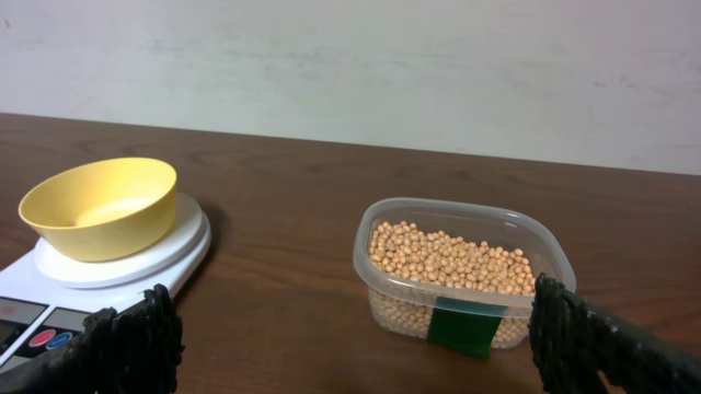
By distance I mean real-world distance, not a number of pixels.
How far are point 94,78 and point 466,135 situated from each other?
659 mm

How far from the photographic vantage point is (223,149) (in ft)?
1.947

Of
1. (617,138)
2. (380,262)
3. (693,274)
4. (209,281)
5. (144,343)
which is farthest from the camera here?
(617,138)

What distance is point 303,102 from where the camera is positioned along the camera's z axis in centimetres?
59.8

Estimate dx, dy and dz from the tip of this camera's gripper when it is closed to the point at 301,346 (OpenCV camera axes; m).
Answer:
(-0.035, 0.084, 0.183)

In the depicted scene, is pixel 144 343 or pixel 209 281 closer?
pixel 144 343

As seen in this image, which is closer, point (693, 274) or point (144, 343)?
point (144, 343)

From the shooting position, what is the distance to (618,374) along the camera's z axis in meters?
0.067

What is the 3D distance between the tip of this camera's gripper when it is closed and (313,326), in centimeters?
21.5

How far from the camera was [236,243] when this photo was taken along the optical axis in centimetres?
38.3

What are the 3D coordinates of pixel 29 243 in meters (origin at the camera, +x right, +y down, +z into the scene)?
(-0.340, 0.052, 0.376)

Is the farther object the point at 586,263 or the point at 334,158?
the point at 334,158

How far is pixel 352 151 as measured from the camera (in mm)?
596

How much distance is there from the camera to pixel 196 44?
0.575 metres

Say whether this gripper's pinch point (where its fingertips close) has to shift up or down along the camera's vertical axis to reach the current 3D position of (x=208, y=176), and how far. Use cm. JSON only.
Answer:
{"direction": "up", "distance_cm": 6.1}

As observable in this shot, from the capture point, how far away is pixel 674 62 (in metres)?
0.493

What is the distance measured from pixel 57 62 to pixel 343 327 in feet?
2.295

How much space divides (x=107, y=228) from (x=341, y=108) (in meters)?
0.406

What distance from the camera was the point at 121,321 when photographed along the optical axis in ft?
0.246

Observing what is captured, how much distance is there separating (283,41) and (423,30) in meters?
0.215

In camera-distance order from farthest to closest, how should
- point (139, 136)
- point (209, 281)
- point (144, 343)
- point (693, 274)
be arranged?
point (139, 136)
point (693, 274)
point (209, 281)
point (144, 343)

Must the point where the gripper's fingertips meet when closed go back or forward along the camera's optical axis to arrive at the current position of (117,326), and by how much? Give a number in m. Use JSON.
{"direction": "back", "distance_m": 0.021}

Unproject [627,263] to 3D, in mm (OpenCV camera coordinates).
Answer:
(296, 72, 372)

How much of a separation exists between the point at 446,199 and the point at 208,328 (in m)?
0.322

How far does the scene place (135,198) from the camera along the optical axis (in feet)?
1.167

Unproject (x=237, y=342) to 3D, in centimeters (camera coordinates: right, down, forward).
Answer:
(-8.7, 11.6, 28.0)

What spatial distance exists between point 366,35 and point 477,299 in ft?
1.433
